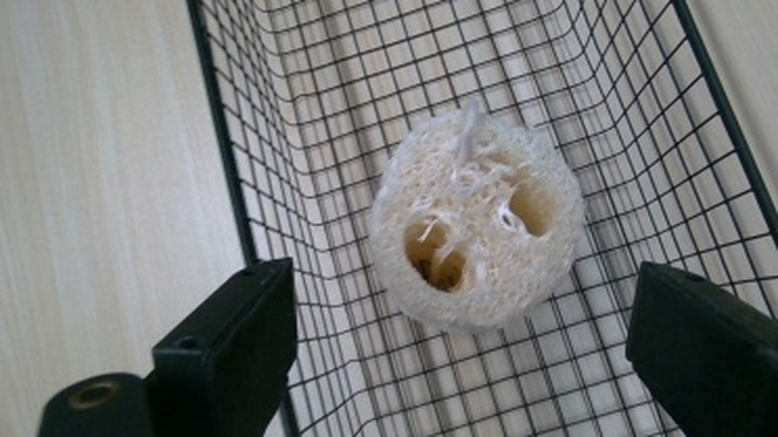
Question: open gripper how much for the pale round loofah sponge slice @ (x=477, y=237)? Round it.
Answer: 6 cm

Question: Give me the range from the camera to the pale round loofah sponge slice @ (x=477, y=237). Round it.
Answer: 13 cm

